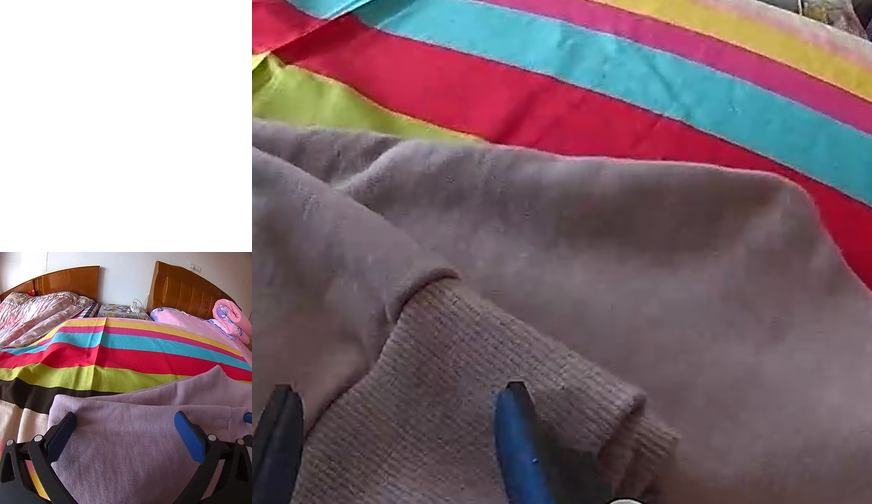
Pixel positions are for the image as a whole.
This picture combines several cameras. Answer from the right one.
Tell me how far into the scene point (491,44) sits, measured from the camera.
Answer: About 12.7 inches from the camera.
So how far away from us is point (815,398) in this picture?
Answer: Around 6.8 inches.
Please report the distance between the lens and point (533,323).
Answer: Close to 7.2 inches.
What distance is point (252,88) from the camera at?
Answer: It's 10.8 inches away.
From this vantage point, how far off is point (387,244)?
Answer: Approximately 6.0 inches.
the depth at point (689,43)?
Answer: About 13.5 inches.
